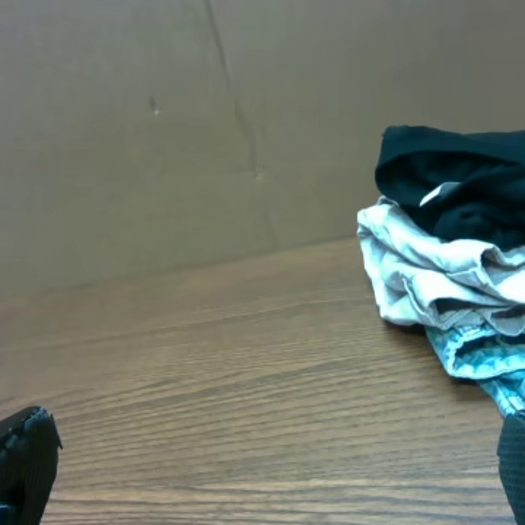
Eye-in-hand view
[request] In a straight line, how far is the cloth at (448, 283) from the fingertips? No need to be exact.
[reply] 26cm
